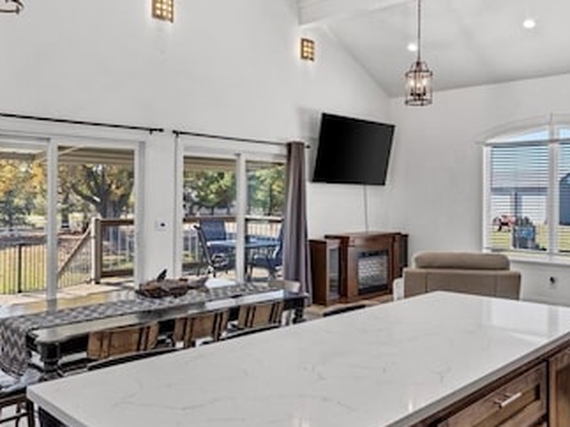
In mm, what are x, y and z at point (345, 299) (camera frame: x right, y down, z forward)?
(812, 1143, 7715)

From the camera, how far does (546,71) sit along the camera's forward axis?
7.32 meters

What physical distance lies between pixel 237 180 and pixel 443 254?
2.64m

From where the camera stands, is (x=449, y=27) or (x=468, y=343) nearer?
(x=468, y=343)

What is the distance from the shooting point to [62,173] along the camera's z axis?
5.41m

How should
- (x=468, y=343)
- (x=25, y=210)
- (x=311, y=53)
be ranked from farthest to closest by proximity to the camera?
(x=311, y=53)
(x=25, y=210)
(x=468, y=343)

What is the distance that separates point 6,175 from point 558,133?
648cm

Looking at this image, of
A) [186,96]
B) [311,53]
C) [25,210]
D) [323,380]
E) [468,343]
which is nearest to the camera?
[323,380]

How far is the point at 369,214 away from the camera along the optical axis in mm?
8755

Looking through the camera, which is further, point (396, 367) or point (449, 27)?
point (449, 27)

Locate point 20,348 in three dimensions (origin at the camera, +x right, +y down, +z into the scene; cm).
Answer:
(-142, 72, 314)

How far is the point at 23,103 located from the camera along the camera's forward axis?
5.01 metres

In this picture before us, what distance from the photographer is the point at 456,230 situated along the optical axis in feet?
27.2

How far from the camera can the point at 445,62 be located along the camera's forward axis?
25.3 feet

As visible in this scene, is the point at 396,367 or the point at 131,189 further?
the point at 131,189

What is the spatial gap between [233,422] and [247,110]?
19.0ft

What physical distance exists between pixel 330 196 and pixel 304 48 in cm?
205

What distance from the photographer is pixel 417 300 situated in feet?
9.32

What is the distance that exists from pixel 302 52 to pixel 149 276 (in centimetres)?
358

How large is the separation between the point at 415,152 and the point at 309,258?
8.55 feet

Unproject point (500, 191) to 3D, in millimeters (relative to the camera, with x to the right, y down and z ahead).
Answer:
(3022, -313, 7972)

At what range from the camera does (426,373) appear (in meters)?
1.68

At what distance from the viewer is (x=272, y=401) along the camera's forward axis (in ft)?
4.86
